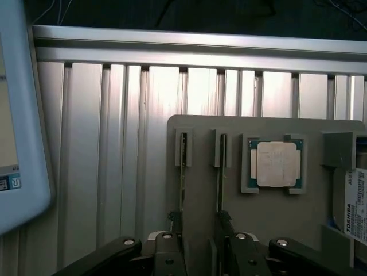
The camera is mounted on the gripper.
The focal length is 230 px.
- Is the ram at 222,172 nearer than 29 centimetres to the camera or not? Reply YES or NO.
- YES
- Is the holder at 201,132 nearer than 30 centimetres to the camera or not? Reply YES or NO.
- YES
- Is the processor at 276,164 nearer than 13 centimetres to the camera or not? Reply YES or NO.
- NO
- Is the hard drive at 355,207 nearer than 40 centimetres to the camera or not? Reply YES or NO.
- YES
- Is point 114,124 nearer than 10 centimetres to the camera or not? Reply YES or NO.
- NO
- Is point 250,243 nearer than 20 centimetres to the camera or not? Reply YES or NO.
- YES
